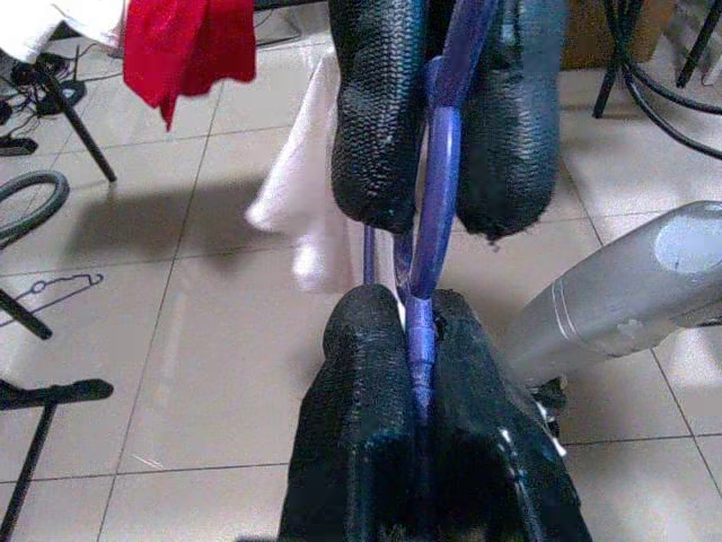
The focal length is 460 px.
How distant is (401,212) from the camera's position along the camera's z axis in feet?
0.235

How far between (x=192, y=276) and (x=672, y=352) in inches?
43.59

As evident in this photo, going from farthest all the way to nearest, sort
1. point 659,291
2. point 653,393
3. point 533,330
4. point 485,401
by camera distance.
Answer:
point 653,393 > point 533,330 > point 659,291 > point 485,401

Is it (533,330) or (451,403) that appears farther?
(533,330)

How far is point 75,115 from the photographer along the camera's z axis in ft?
4.169

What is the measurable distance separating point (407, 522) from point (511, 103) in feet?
0.206

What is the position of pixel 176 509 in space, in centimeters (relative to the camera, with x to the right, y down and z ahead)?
(-35.0, 44.4, 85.1)

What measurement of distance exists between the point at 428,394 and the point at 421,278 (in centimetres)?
1.9

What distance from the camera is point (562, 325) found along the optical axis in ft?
1.452

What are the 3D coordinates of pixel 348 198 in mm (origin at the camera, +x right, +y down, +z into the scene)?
(-3, -12, 72)

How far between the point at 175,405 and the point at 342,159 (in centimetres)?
102.1

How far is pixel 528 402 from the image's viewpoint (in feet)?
0.215

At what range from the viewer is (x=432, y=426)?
66mm

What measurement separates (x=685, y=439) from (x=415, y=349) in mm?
1020

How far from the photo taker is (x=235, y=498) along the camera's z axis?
85.4 cm

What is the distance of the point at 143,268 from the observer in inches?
46.63

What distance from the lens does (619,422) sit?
87.4cm

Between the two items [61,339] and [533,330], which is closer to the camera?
[533,330]

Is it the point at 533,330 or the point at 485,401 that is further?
the point at 533,330

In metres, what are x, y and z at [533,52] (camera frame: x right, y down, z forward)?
(0.026, -0.033, 0.069)

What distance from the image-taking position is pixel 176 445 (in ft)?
3.014

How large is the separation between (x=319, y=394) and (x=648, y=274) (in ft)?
1.233

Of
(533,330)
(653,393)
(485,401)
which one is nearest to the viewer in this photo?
(485,401)
